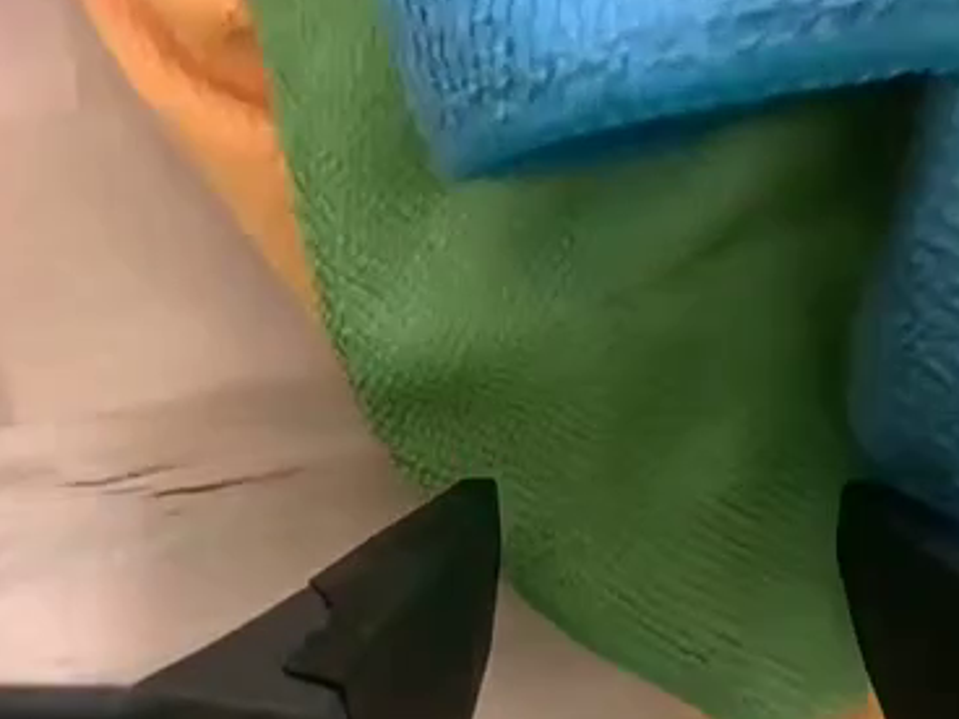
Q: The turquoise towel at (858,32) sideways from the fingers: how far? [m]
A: right by 0.012 meters
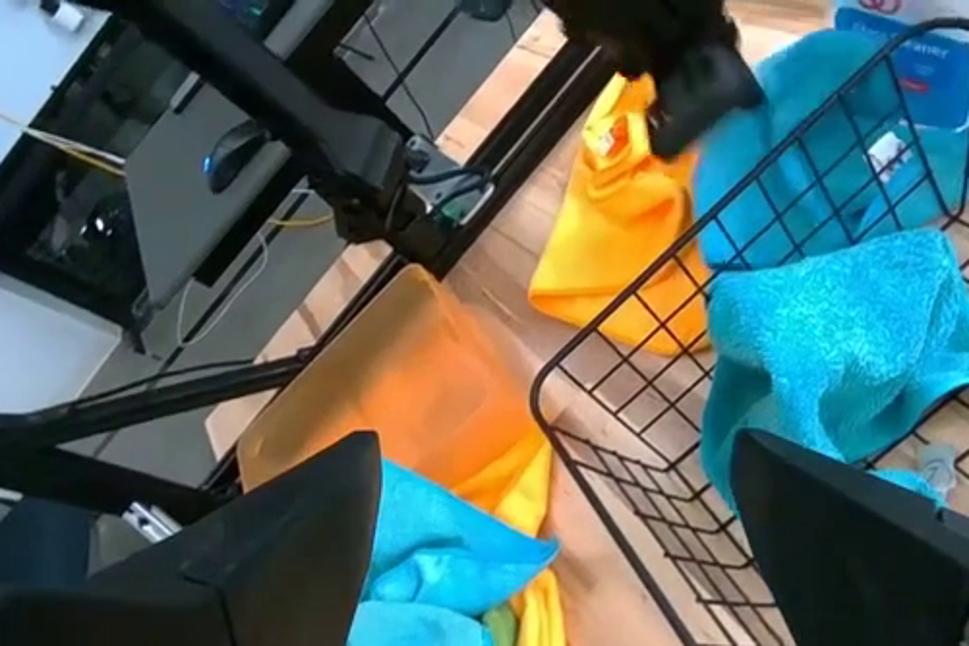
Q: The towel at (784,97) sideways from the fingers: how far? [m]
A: right by 0.157 meters
